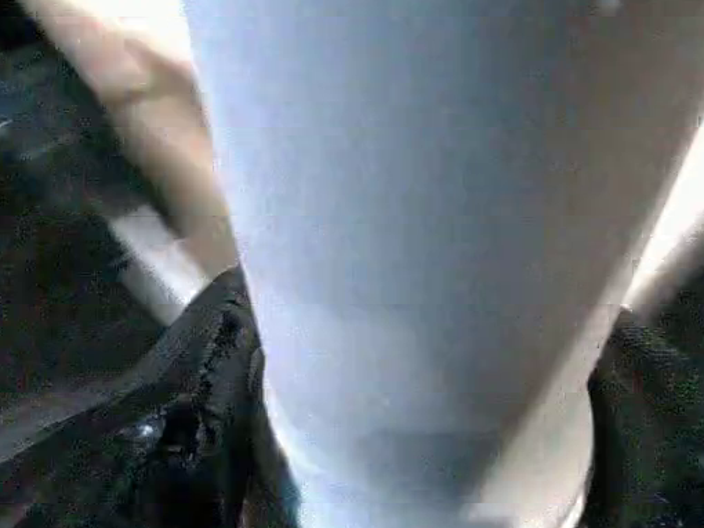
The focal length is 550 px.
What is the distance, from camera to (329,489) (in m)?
0.074

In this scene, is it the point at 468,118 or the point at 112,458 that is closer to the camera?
the point at 468,118

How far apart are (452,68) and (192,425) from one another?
0.176 feet

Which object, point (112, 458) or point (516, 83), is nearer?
point (516, 83)

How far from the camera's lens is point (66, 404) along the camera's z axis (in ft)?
0.588

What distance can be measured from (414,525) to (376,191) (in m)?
0.050

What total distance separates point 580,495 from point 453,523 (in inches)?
0.79

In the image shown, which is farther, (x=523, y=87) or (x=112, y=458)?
(x=112, y=458)

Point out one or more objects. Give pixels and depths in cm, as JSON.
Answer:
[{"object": "tube", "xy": [438, 136], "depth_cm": 4.1}]

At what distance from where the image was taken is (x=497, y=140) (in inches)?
1.63

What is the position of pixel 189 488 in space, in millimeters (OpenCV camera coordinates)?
(-20, 28, 68)

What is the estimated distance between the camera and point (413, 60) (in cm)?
3.9

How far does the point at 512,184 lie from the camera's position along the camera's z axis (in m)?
0.043

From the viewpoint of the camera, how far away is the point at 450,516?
0.072 meters

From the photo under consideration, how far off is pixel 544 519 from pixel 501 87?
0.205 ft

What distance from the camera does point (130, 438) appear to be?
0.064m

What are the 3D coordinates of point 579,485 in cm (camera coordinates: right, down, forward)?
(3.3, 3.2, 7.7)

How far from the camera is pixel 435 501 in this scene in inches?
2.79
